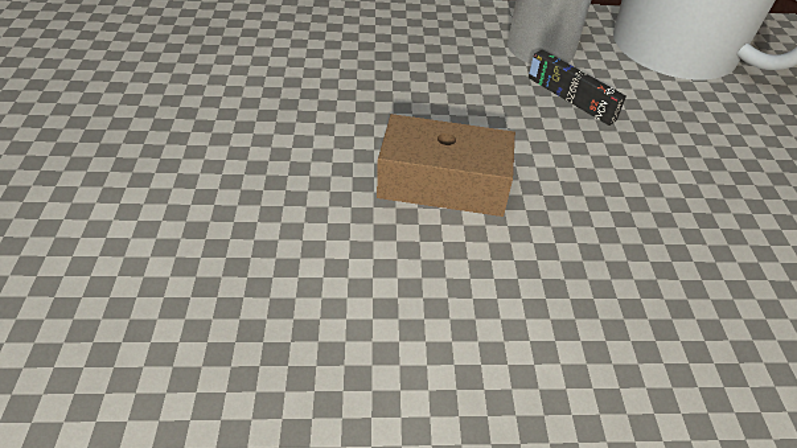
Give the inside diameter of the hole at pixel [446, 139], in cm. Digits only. 1
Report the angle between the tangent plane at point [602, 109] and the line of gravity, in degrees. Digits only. 0
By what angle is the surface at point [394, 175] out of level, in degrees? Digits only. 90
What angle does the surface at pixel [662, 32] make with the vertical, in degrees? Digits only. 2
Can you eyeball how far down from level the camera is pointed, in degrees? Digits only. 47
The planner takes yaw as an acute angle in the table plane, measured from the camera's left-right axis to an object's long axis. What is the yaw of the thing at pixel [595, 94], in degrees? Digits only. 48
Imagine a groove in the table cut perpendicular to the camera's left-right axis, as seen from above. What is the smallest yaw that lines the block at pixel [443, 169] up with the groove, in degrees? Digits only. 83
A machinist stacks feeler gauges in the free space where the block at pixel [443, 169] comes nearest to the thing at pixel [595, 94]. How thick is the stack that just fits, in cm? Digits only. 8
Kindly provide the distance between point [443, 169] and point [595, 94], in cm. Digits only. 13
